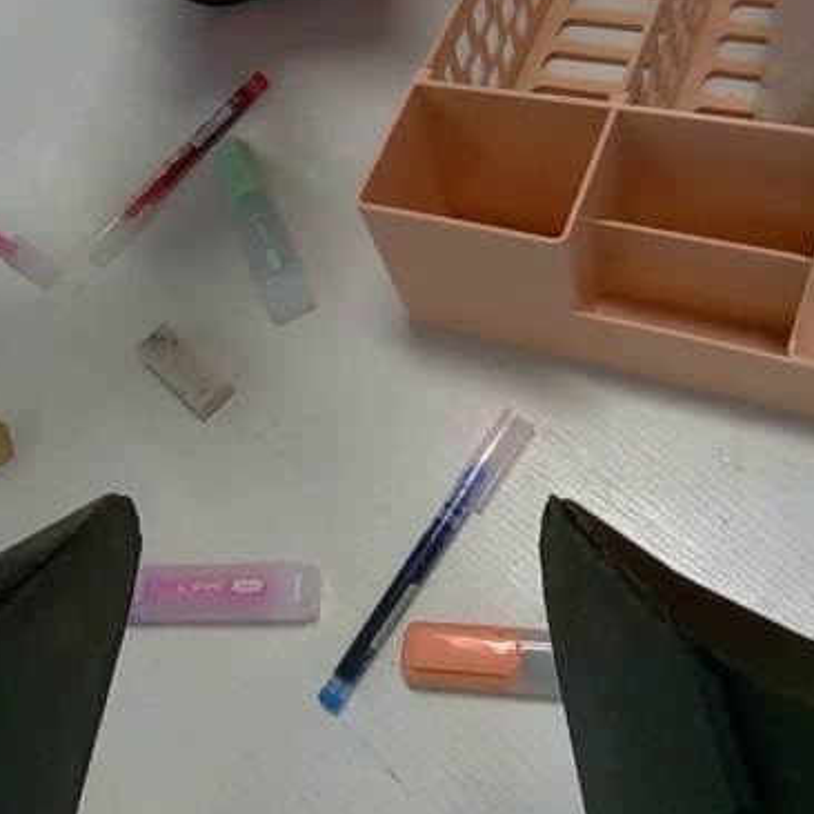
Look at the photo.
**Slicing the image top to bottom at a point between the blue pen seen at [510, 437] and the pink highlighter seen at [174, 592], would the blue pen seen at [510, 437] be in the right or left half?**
right

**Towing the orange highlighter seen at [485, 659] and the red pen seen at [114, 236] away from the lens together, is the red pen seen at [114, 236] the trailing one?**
no

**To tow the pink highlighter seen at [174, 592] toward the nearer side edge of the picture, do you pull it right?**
no

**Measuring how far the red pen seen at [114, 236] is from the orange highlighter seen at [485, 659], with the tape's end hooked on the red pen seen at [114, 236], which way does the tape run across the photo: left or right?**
right

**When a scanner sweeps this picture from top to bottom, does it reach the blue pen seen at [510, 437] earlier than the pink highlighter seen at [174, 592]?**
yes

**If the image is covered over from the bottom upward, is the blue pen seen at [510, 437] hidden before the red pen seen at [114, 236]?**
yes

